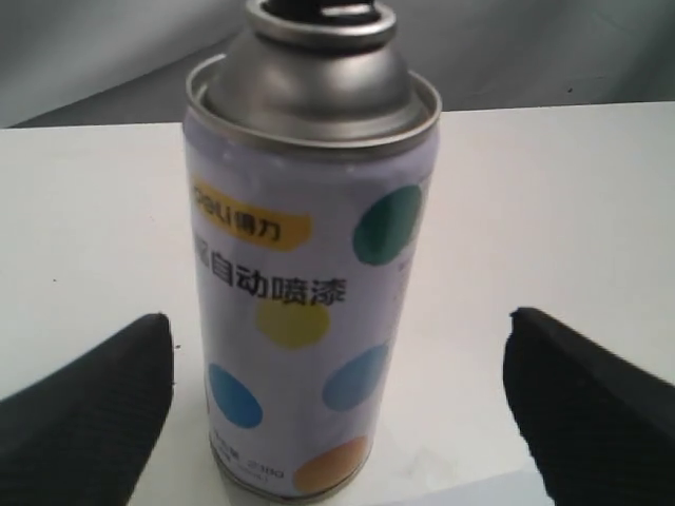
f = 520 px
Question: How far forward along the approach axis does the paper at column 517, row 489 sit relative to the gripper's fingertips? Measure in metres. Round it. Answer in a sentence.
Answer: Ignoring sideways offset, the paper at column 517, row 489 is ahead of the fingertips along the tool axis by 0.04 m.

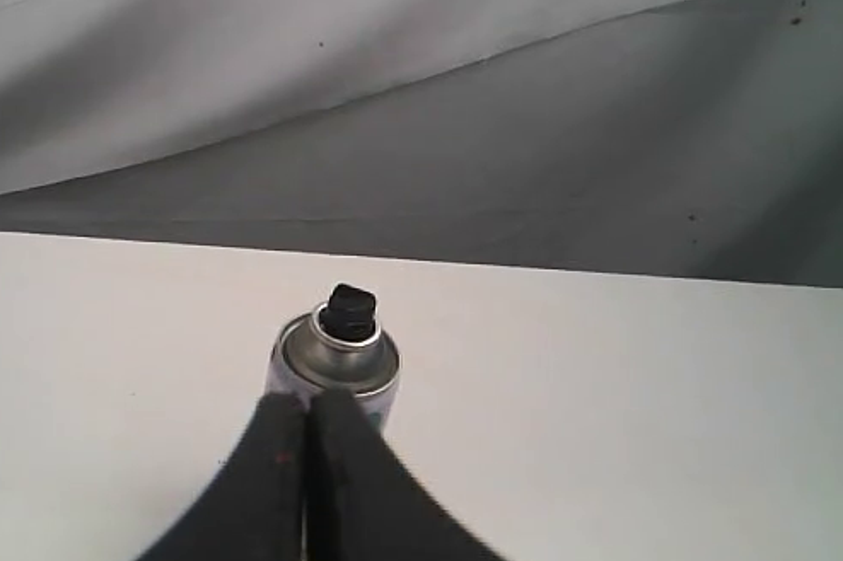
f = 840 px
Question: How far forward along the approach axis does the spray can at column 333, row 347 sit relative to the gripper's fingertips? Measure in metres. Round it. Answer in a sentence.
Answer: Ignoring sideways offset, the spray can at column 333, row 347 is ahead of the fingertips along the tool axis by 0.22 m.

